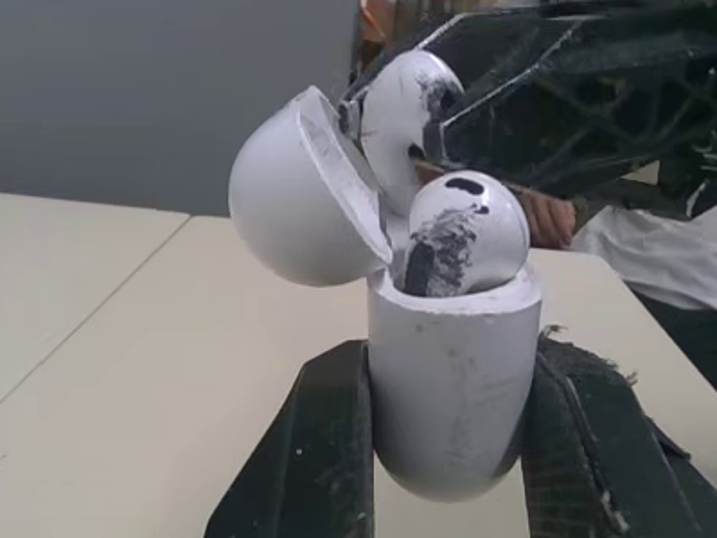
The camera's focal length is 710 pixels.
Given the earbud case at <448, 391> and the spot at <689, 204>, return the one closer to the camera.

Between the earbud case at <448, 391> and the spot at <689, 204>, the one more in the foreground is the earbud case at <448, 391>.

What's the distance to the spot at <651, 510> from the camera position?

From the lens, the spot at <651, 510> is about 60 mm away.

Which is at a greater distance from the camera, the spot at <611, 153> or the spot at <47, 436>?

Seen from the camera, of the spot at <611, 153> and the spot at <47, 436> the further one is the spot at <47, 436>.

Find the distance between the spot at <417, 211> and the camera.

Seen from the camera, the spot at <417, 211> lies at a depth of 79 mm.

Of the spot at <446, 497> and the spot at <29, 448>, which sits deeper in the scene?

Measured from the camera, the farther of the spot at <446, 497> and the spot at <29, 448> is the spot at <29, 448>.

Report the point-to-point distance between the earbud case at <448, 391> and the spot at <47, 436>.

A string stretched from the earbud case at <448, 391> to the spot at <47, 436> would measure 268 mm.

